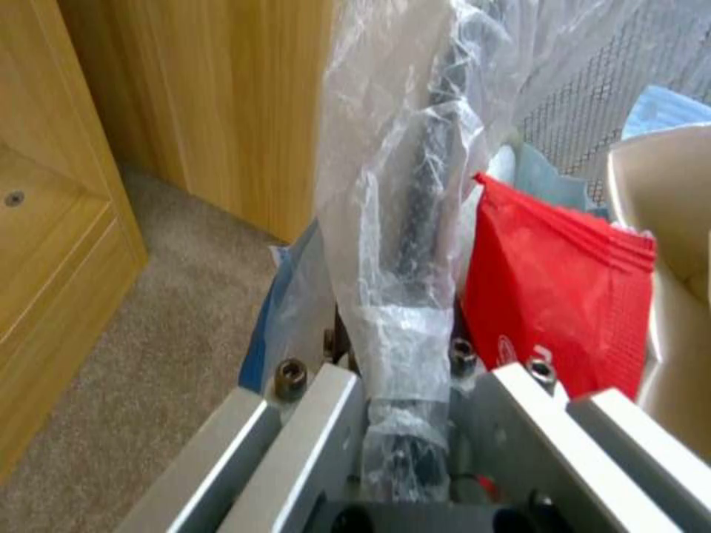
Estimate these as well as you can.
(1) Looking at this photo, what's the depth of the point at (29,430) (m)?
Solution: It's about 0.312m away.
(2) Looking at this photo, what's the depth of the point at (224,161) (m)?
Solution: It's about 0.414m away.
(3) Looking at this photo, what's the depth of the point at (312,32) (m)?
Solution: It's about 0.308m away.
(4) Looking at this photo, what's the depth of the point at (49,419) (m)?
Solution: It's about 0.326m away.
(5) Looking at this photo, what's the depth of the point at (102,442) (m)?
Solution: It's about 0.327m away.
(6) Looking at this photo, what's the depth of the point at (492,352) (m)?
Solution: It's about 0.135m away.
